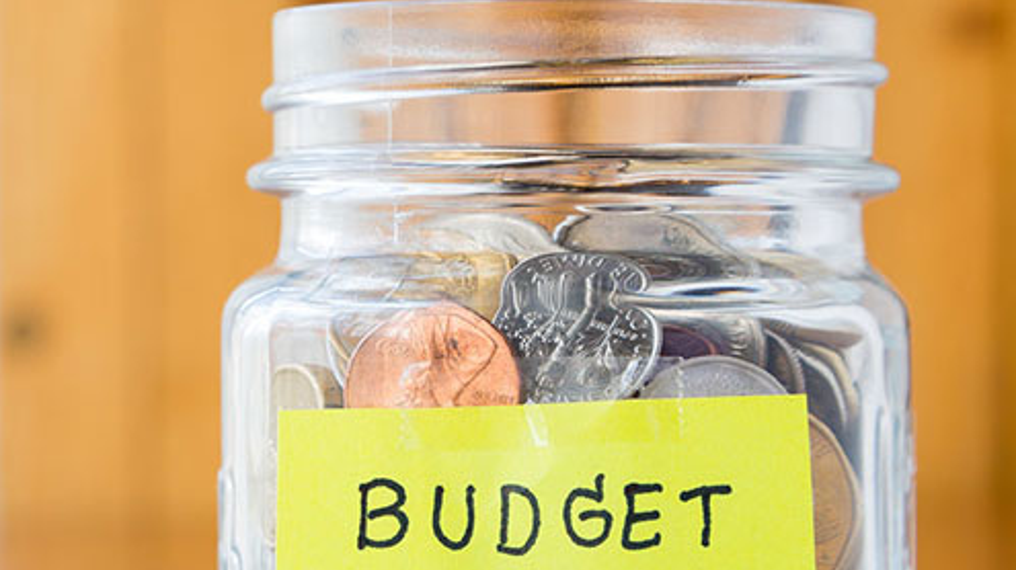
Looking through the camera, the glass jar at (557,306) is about 31.4 cm away.
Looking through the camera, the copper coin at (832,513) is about 32.9 cm away.
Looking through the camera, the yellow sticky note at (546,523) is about 32.1 cm away.
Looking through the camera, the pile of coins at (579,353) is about 31.6 cm away.
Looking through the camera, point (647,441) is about 32.0 cm away.
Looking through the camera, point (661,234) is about 32.4 cm away.
